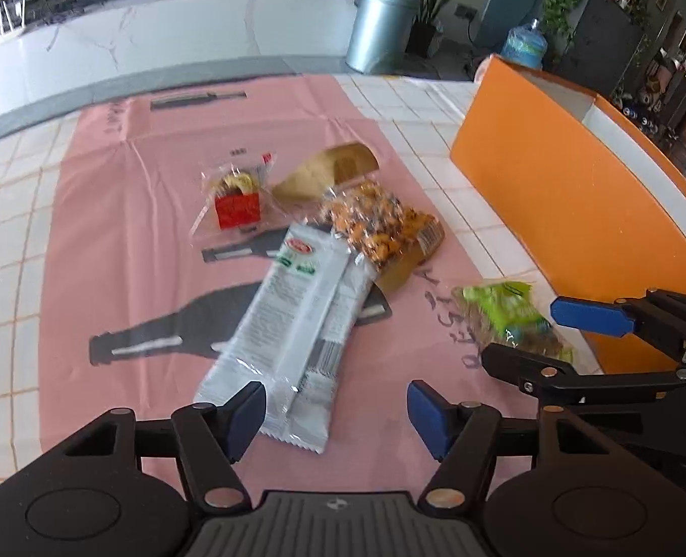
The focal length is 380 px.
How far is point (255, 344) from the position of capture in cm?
18.0

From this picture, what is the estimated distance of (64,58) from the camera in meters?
0.935

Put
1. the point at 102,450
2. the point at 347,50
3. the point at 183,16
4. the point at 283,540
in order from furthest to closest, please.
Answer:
the point at 347,50 > the point at 183,16 > the point at 102,450 > the point at 283,540

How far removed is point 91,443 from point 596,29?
3169mm

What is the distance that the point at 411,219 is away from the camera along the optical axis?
252mm

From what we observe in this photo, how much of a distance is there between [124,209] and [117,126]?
124 millimetres

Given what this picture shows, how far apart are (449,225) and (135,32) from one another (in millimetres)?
1456

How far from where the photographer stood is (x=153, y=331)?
185 millimetres

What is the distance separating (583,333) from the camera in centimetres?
24.8

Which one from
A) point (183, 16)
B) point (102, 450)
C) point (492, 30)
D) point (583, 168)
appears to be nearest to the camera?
point (102, 450)

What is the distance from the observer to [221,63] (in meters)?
1.300

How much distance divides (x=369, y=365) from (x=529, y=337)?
96 millimetres

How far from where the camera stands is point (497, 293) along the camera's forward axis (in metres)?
0.216

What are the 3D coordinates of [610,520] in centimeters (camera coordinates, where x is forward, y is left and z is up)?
(4.2, -4.6, -4.0)

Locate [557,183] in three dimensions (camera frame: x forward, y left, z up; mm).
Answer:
(247, -164, 75)

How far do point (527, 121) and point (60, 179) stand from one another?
380 mm

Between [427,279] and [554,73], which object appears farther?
[554,73]

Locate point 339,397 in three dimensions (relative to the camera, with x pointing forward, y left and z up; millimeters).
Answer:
(185, 2, -61)

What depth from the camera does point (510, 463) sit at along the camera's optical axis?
0.175m

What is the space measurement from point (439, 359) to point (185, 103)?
0.329 m

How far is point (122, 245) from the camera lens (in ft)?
0.700

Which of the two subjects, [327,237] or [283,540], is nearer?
[283,540]

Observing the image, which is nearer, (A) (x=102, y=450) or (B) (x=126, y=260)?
(A) (x=102, y=450)
